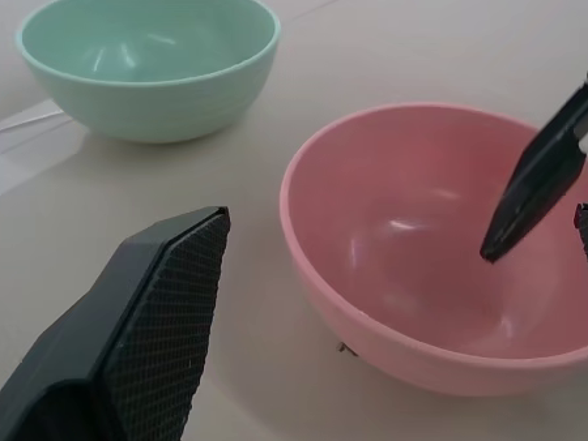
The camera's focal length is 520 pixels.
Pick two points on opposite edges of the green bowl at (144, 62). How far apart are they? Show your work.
Physical size ≈ 12.2 cm
Edges: (28, 62), (272, 62)
Size in pixels = 272 − 28 = 244 px
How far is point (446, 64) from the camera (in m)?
0.411
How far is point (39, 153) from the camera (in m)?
0.286
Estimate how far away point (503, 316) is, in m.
0.214
